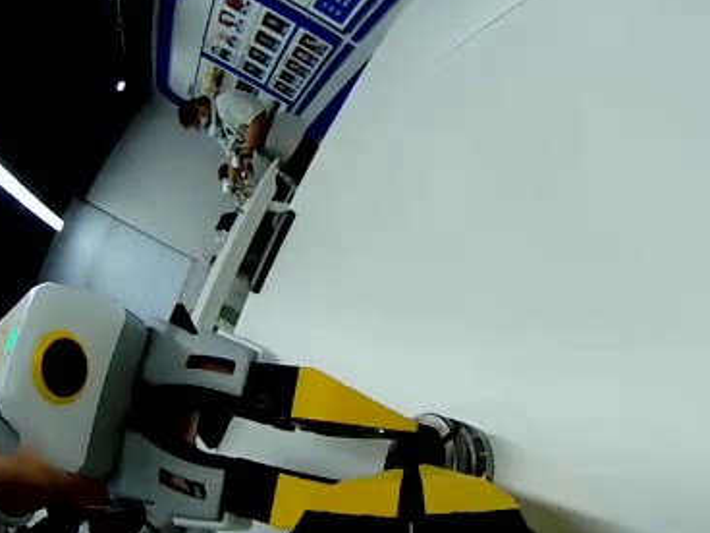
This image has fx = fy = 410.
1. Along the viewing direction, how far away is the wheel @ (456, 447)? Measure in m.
approx. 0.121 m
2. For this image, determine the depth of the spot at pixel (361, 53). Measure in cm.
approx. 263.4 cm
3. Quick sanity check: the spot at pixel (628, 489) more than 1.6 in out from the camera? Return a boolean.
true
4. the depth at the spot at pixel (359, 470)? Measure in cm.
approx. 19.2 cm
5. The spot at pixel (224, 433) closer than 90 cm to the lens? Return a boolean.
true
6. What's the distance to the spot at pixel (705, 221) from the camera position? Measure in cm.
approx. 9.0 cm
